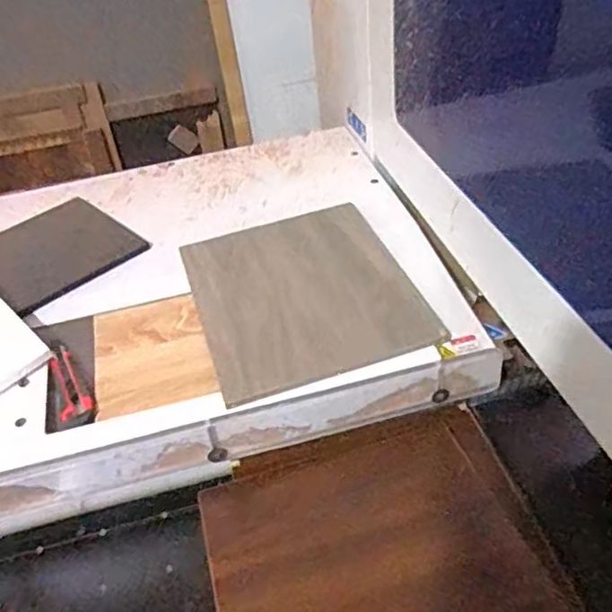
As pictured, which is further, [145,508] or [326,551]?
[145,508]

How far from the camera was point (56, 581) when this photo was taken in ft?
2.489

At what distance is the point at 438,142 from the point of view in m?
0.916

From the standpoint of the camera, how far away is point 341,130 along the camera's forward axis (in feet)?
4.107

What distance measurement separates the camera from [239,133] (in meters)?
2.036

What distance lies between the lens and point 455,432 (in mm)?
842

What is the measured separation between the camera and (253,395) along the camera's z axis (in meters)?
0.762

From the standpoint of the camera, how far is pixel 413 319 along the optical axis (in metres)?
0.829

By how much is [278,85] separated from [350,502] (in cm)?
152.0

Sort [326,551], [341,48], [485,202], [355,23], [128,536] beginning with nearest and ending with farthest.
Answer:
[326,551], [128,536], [485,202], [355,23], [341,48]

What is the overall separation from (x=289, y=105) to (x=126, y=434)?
1477 mm

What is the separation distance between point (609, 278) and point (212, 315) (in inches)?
21.43

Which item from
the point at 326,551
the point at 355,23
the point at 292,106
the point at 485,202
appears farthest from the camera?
the point at 292,106

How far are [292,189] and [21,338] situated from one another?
517 mm

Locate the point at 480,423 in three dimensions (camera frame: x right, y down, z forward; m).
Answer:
(0.241, 0.162, 0.859)

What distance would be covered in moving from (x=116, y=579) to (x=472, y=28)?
2.703ft

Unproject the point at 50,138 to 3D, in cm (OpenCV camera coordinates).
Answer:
(-79.7, -52.2, 194.1)

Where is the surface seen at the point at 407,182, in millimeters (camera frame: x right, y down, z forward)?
(168, -204, 1028)

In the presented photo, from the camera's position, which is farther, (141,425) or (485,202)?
(485,202)

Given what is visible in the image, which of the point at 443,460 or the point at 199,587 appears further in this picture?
the point at 443,460

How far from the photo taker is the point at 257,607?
0.671 meters

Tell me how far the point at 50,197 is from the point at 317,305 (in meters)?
0.641

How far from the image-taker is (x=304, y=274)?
91.9 cm
